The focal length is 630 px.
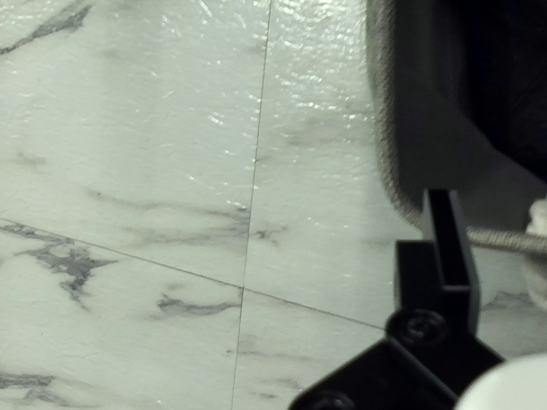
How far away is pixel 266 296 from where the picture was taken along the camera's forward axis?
16.90 inches

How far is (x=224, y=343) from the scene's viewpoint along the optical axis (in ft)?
1.484

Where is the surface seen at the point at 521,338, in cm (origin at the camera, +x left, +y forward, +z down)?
(-14.2, 34.7, 7.7)

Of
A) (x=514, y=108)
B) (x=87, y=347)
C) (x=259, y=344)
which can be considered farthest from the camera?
(x=87, y=347)

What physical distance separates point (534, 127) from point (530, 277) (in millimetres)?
66

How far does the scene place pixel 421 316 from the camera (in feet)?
0.349

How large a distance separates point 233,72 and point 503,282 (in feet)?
0.703

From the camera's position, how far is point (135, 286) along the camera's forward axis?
48.5 cm

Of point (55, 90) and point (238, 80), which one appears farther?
point (55, 90)

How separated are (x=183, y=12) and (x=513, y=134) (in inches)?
9.74

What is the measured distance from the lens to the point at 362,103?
0.374m

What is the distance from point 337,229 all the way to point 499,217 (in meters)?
0.156

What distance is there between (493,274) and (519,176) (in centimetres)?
9.7

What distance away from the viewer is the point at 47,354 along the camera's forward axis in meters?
0.543

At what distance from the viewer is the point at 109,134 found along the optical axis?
476 millimetres

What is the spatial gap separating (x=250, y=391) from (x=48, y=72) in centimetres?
27.6

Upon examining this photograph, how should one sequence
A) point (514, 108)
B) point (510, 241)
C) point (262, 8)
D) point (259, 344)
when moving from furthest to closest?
point (259, 344)
point (262, 8)
point (514, 108)
point (510, 241)

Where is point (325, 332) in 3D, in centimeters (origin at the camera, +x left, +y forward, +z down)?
(-3.4, 41.1, 8.3)

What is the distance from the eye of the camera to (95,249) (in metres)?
0.499

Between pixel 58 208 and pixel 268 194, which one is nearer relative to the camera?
pixel 268 194

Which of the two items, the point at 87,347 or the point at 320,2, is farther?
the point at 87,347

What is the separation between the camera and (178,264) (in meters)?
0.463

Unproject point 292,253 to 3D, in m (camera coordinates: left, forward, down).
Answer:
(-0.013, 0.414, 0.031)
